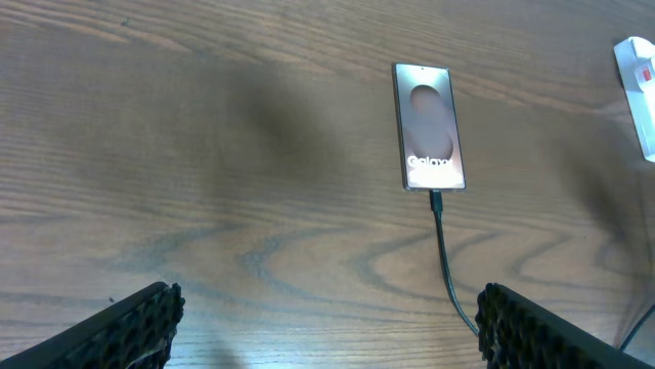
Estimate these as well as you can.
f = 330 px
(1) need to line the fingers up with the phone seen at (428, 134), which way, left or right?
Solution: Right.
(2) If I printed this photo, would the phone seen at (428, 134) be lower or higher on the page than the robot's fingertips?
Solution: Higher.
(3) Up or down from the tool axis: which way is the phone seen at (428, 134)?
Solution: Down.
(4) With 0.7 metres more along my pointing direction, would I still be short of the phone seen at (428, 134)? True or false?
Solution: false
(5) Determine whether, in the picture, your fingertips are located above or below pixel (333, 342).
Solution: Above.
